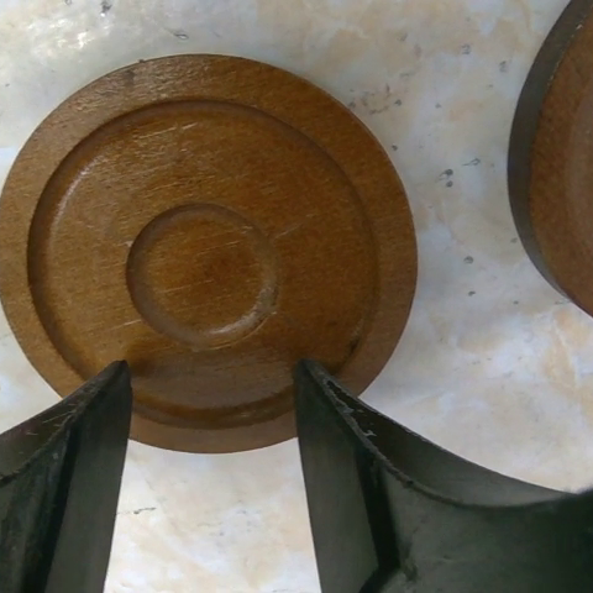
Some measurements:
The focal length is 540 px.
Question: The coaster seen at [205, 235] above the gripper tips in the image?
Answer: yes

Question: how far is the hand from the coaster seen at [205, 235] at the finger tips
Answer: approximately 3.8 cm

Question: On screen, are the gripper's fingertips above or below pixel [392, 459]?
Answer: above

